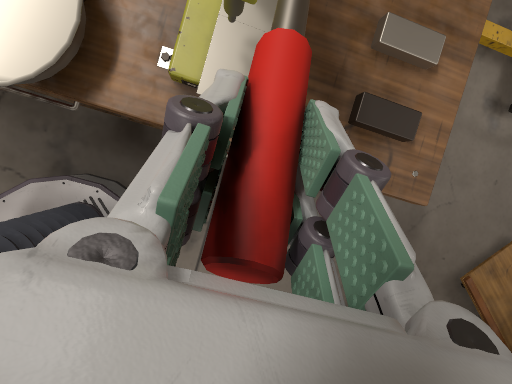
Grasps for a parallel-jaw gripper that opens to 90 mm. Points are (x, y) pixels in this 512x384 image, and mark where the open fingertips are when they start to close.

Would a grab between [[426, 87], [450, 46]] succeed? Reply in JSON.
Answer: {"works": false, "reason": "misses"}

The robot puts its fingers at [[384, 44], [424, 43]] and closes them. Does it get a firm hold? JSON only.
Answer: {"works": false, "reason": "too_narrow"}

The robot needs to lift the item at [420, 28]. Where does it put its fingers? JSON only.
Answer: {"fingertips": [[388, 65], [397, 13]]}

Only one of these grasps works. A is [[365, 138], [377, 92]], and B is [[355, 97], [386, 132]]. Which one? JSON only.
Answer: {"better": "A", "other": "too_narrow"}

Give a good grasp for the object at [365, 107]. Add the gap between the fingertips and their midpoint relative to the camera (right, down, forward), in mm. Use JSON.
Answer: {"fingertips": [[375, 142], [393, 97]], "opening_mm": 81, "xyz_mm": [218, -123, 514]}

